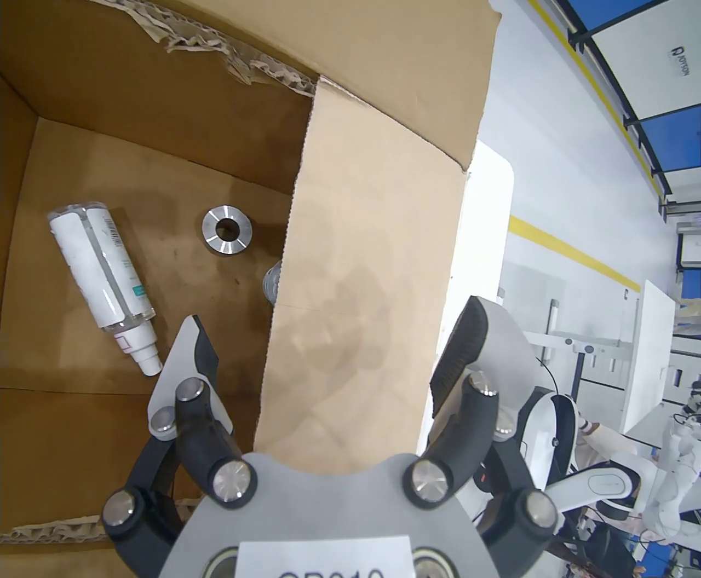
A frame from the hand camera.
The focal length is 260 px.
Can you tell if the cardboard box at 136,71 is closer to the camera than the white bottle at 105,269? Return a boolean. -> true
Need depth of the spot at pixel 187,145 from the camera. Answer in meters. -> Seen from the camera, the spot at pixel 187,145 lies at a depth of 0.227m.
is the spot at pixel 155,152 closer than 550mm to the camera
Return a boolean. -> true
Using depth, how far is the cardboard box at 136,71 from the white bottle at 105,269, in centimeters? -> A straight line from the cardboard box at 136,71 to the white bottle at 105,269 would be 13.6cm long.
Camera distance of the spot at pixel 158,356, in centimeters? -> The spot at pixel 158,356 is at a depth of 24.5cm.
